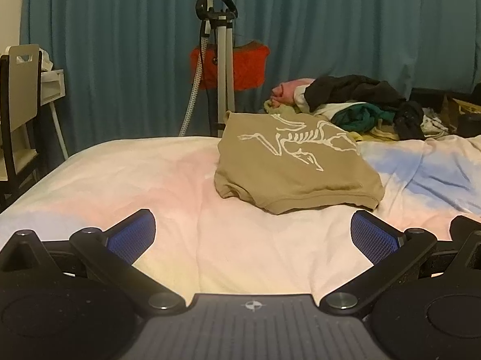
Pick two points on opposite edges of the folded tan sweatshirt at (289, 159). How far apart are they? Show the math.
Actual size ~ 27.4 cm
Opposite edges: (217, 162), (362, 156)
Apparent size = sqrt((362 - 217)**2 + (162 - 156)**2) = 145 px
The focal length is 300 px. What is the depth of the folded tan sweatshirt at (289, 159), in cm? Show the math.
Depth = focal length * actual size / apparent size = 300 * 27.4 / 145 = 56.7 cm
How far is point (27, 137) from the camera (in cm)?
136.8
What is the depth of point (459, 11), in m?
1.549
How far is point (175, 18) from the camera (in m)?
1.531
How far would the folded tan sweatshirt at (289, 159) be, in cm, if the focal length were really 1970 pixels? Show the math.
Depth = focal length * actual size / apparent size = 1970 * 27.4 / 145 = 372.3 cm
